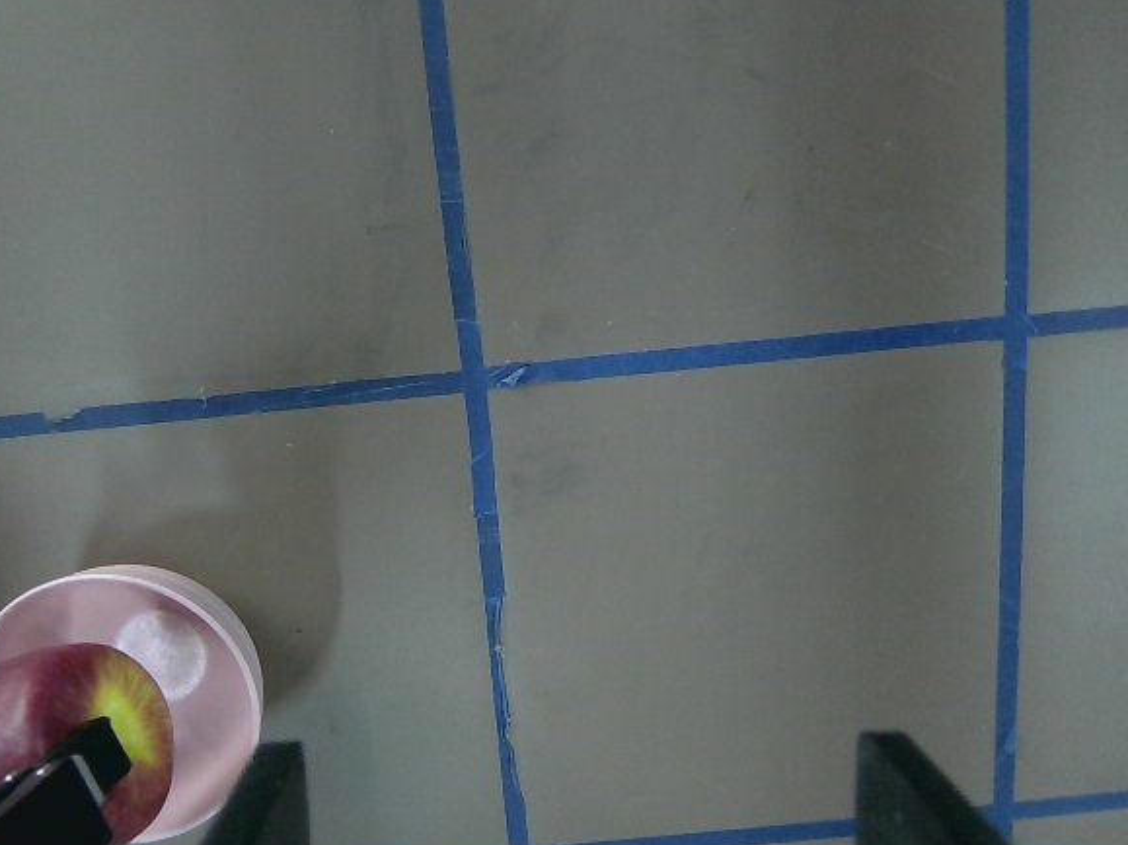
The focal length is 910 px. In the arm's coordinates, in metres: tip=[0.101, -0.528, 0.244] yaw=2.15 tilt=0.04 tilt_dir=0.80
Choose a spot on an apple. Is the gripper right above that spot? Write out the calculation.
Apple: at (22, 707)
Where the gripper would land: (535, 487)
Gap right in the image ~ -0.177 m
Gap up in the image ~ -0.050 m
Image right, in the arm's axes = (cos(yaw), sin(yaw)) = (cos(2.15), sin(2.15)) = (-0.547, 0.837)
Image up, in the arm's axes = (-sin(yaw), cos(yaw)) = (-0.837, -0.547)
Move = gap right * image right + gap up * image up = -0.177 * (-0.547, 0.837) + (-0.050) * (-0.837, -0.547) = (0.139, -0.121) m
Goal = tip + move = (0.101, -0.528) + (0.139, -0.121) = (0.240, -0.649) m
Length of the move = sqrt(0.139**2 + (-0.121)**2) = 0.184 m
Lined up (within 0.02 m)? 0.184 >= 0.02, so no
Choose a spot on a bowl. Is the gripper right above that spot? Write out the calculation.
Bowl: at (150, 614)
Where the gripper would land: (535, 487)
Gap right in the image ~ -0.177 m
Gap up in the image ~ -0.055 m
Image right, in the arm's axes = (cos(yaw), sin(yaw)) = (cos(2.15), sin(2.15)) = (-0.547, 0.837)
Image up, in the arm's axes = (-sin(yaw), cos(yaw)) = (-0.837, -0.547)
Move = gap right * image right + gap up * image up = -0.177 * (-0.547, 0.837) + (-0.055) * (-0.837, -0.547) = (0.143, -0.118) m
Goal = tip + move = (0.101, -0.528) + (0.143, -0.118) = (0.244, -0.646) m
Length of the move = sqrt(0.143**2 + (-0.118)**2) = 0.185 m
Lined up (within 0.02 m)? 0.185 >= 0.02, so no
